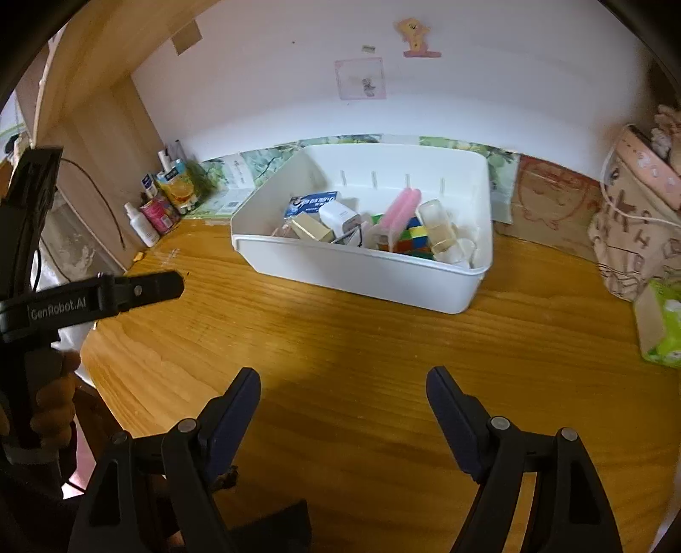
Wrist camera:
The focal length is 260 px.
Q1. What's the depth to the white block at (341,216)?
A1. About 31.4 cm

Q2. From where the camera sits, does the surface at (369,477) lie nearer than the colour cube at (411,238)? (Y/N)
A2. Y

Q3. What distance separates the white block at (341,216) from the surface at (265,429)?
A3. About 25.9 cm

Q4. Can you tell how far the white plastic bin at (341,272) is from the camera?
A4. About 27.6 cm

